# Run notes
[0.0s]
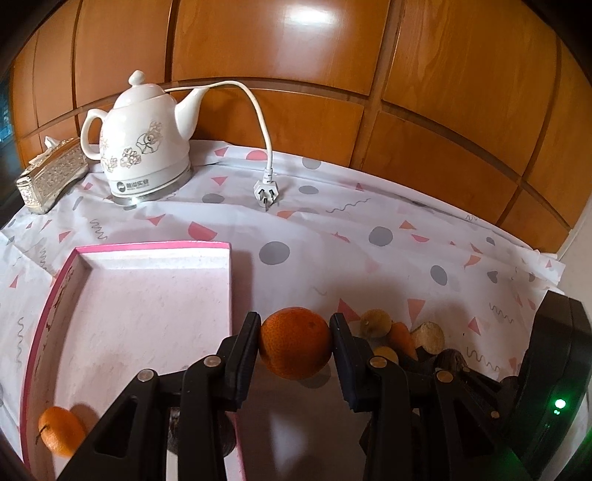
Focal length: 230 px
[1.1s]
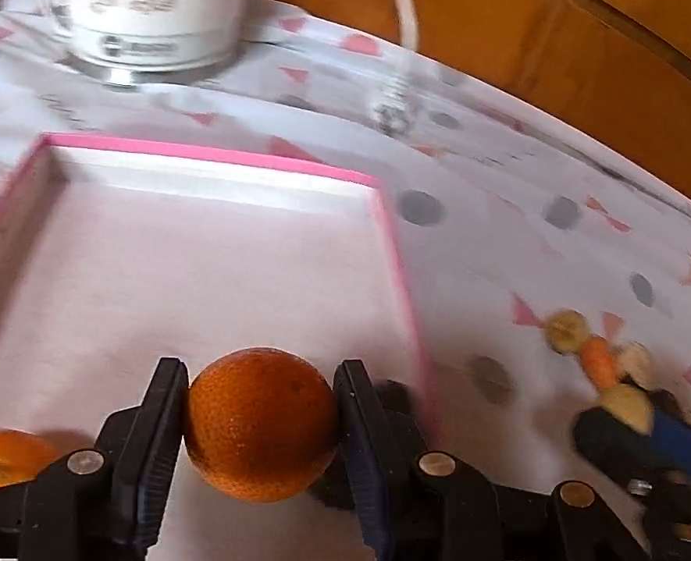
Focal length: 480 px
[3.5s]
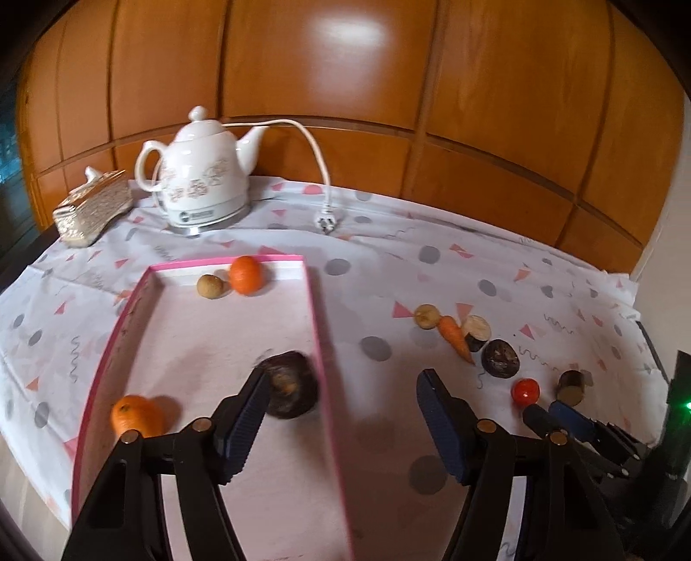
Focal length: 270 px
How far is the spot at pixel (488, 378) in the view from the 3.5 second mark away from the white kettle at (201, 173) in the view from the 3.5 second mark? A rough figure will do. Around 43 centimetres.
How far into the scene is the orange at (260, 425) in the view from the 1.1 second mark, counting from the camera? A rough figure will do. 10 centimetres from the camera.
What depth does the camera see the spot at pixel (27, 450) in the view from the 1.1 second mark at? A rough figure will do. It's roughly 11 centimetres from the lens.
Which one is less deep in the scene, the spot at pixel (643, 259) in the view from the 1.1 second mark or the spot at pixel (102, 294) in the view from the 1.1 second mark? The spot at pixel (102, 294) in the view from the 1.1 second mark is closer to the camera.
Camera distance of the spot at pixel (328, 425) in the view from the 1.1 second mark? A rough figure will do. 11 centimetres from the camera.
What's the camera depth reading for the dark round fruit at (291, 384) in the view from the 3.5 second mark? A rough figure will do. 17 centimetres.
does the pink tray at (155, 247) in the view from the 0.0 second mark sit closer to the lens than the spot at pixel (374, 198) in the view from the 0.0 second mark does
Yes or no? Yes.
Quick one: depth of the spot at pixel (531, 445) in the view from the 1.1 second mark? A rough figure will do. It's roughly 21 centimetres from the lens.
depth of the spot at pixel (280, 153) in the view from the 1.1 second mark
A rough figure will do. Roughly 29 centimetres.
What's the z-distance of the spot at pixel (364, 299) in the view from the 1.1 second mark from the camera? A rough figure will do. Approximately 23 centimetres.
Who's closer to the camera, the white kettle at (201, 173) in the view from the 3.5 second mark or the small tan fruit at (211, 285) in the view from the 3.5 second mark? The nearer one is the small tan fruit.
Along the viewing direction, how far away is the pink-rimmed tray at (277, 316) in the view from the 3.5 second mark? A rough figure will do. Its depth is about 25 centimetres.
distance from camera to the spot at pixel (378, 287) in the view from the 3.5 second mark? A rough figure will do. It's 29 centimetres away.
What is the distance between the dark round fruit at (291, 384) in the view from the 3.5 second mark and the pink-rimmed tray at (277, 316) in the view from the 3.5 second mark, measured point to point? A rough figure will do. They're about 9 centimetres apart.
